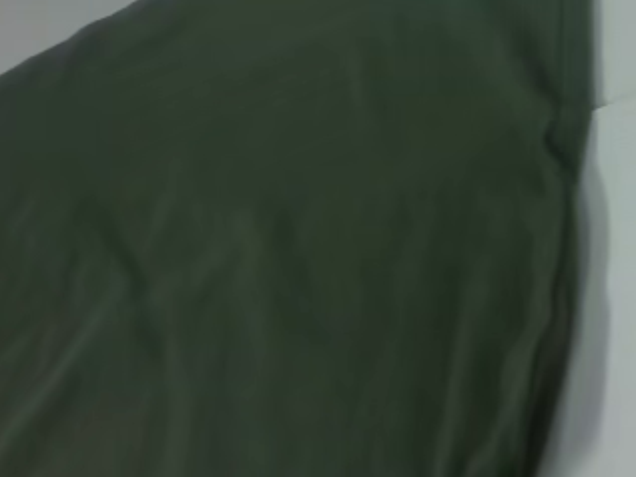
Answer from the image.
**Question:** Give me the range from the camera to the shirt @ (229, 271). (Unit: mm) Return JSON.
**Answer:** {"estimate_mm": 461}

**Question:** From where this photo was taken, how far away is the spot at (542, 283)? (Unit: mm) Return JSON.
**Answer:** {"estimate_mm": 350}

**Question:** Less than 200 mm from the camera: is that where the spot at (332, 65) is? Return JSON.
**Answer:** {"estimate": false}

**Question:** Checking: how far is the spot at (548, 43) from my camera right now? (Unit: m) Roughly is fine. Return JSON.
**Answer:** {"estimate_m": 0.44}

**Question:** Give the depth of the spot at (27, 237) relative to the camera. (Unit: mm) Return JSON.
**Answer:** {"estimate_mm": 594}

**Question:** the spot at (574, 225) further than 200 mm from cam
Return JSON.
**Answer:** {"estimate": true}

